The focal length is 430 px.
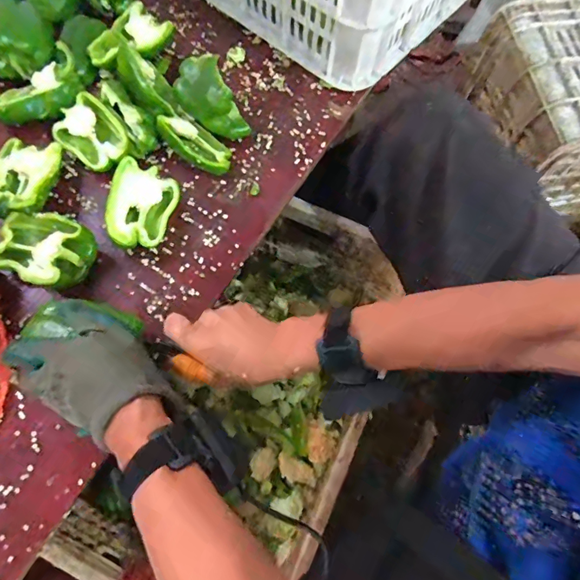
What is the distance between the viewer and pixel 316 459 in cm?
57.4

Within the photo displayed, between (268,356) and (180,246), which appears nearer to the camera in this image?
(268,356)

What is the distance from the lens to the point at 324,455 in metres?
0.576

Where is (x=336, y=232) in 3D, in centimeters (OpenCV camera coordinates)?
(6.7, -8.3, 62.9)

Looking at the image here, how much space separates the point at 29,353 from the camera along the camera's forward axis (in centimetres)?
39.2

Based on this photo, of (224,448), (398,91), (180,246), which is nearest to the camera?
(180,246)

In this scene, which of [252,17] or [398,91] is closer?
[252,17]

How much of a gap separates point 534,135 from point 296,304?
1.423 ft

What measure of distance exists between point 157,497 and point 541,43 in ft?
2.599

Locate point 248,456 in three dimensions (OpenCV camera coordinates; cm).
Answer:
(-5.4, 21.8, 56.9)

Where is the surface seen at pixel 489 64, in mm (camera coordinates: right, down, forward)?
(336, -381, 730)

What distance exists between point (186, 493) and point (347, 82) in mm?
529

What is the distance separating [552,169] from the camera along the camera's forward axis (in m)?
0.635

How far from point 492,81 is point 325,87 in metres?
0.339

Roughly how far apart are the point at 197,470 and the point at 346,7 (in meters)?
0.507

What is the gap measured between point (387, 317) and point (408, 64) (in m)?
0.979

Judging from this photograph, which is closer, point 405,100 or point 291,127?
point 291,127

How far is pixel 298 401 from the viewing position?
23.52 inches

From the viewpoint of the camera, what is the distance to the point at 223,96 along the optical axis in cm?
51.2

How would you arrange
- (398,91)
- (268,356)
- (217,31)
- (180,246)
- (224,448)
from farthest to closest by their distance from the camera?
1. (398,91)
2. (217,31)
3. (224,448)
4. (180,246)
5. (268,356)

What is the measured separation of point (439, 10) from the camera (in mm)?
637

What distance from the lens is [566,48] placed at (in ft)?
2.163

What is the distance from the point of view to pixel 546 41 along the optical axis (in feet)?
2.178
